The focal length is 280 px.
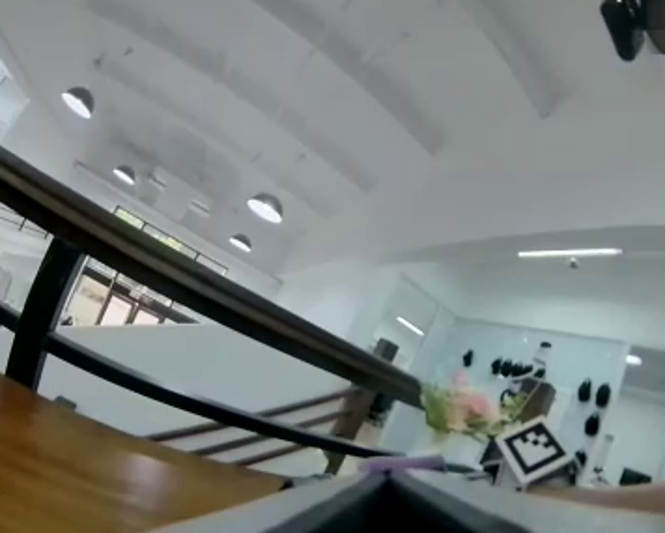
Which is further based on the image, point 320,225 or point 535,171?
point 320,225

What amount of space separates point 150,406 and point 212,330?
66.3 cm

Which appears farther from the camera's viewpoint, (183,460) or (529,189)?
(529,189)

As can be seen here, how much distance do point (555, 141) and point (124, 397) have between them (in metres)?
3.888

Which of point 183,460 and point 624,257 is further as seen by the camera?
point 624,257

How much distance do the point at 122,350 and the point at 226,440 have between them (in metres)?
0.931

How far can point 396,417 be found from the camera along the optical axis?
11.313 feet

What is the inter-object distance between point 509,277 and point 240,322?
470.4 cm

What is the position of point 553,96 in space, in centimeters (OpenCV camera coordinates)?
(216.1, -191.5, 230.7)

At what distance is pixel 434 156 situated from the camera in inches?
146.83

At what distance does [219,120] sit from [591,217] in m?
5.045

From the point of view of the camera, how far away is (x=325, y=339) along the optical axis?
61.2 cm

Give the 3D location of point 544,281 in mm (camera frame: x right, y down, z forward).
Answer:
(3189, 87, 3600)

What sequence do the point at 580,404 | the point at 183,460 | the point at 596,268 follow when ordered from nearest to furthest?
the point at 183,460
the point at 580,404
the point at 596,268

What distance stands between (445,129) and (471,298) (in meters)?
2.704

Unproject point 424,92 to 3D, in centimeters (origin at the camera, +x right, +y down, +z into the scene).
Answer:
(102.7, -213.7, 316.8)

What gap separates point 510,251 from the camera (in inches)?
80.36

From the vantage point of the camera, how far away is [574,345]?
2.956 metres

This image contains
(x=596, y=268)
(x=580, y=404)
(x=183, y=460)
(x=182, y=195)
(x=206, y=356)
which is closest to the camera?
(x=183, y=460)

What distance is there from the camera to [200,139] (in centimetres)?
475.7

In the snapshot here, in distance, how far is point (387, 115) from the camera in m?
3.617

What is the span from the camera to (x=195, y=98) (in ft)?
13.915

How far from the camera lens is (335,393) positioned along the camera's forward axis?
235.3cm
